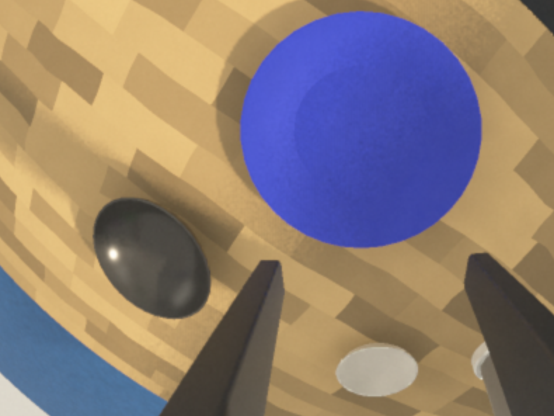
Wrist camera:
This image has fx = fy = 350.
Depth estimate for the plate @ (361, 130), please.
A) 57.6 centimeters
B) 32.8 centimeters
B) 32.8 centimeters

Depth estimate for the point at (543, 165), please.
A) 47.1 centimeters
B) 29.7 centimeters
B) 29.7 centimeters

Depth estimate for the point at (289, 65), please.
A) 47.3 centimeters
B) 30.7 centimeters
B) 30.7 centimeters

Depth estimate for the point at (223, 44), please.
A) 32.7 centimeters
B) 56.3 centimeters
A) 32.7 centimeters

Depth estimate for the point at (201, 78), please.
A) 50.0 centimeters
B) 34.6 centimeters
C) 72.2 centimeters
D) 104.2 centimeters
B) 34.6 centimeters

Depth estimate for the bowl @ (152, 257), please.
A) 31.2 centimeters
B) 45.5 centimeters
B) 45.5 centimeters

